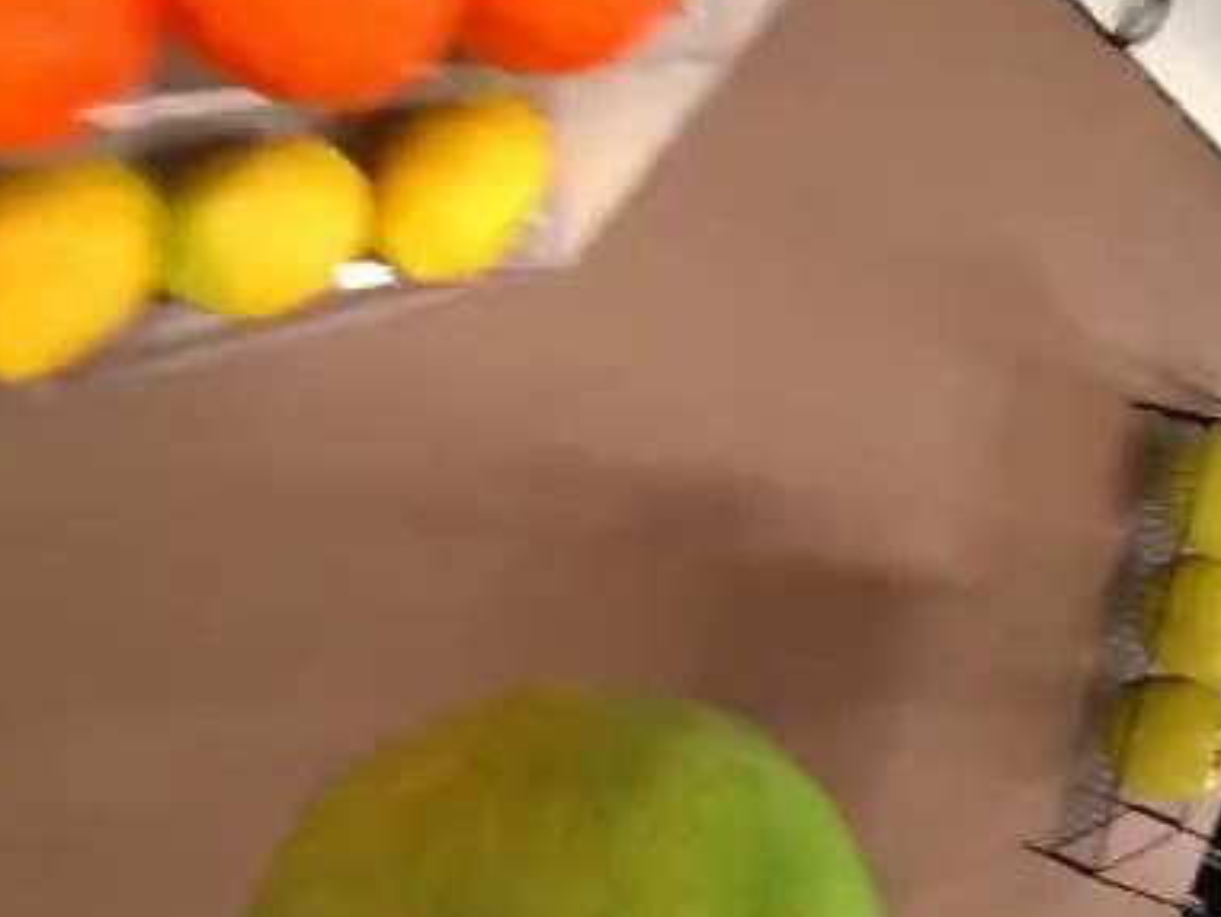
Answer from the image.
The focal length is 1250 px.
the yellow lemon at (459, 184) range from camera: 16.4 inches
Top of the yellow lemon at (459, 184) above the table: 2.8 inches
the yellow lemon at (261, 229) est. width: 2.5 inches
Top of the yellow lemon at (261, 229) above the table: 2.2 inches
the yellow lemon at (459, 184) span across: 2.3 inches
